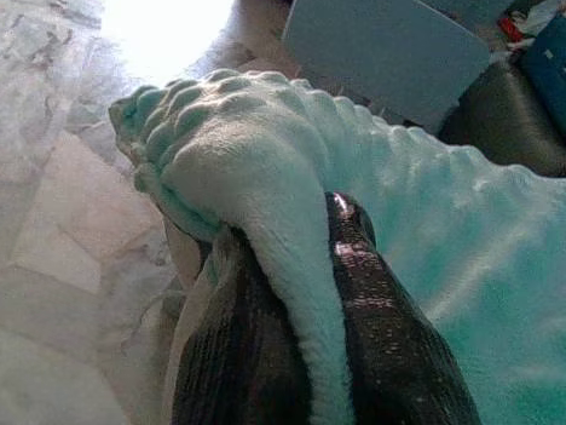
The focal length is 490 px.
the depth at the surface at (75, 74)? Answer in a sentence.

Seen from the camera, the surface at (75, 74) lies at a depth of 49.1in.

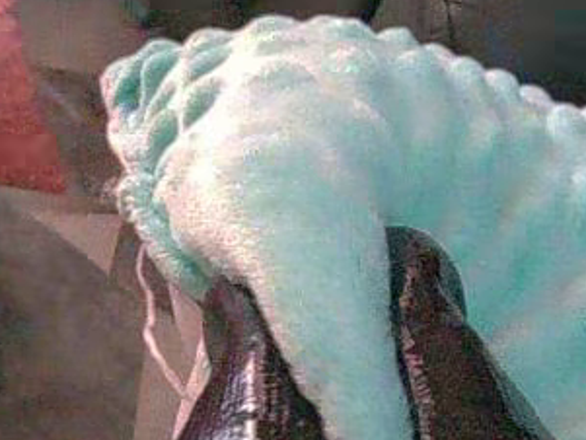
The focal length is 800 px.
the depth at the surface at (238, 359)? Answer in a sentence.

Seen from the camera, the surface at (238, 359) lies at a depth of 2.7in.

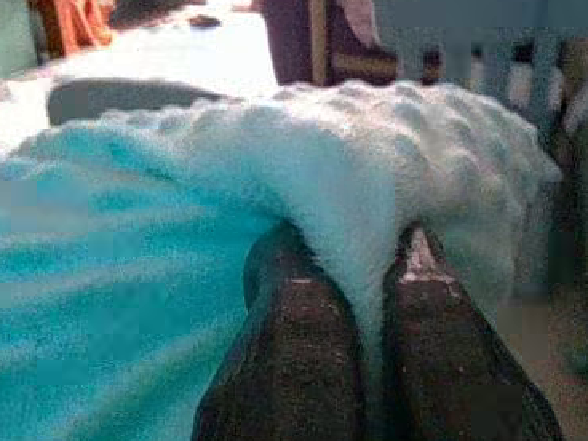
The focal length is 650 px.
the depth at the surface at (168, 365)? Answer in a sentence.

Seen from the camera, the surface at (168, 365) lies at a depth of 3.9in.

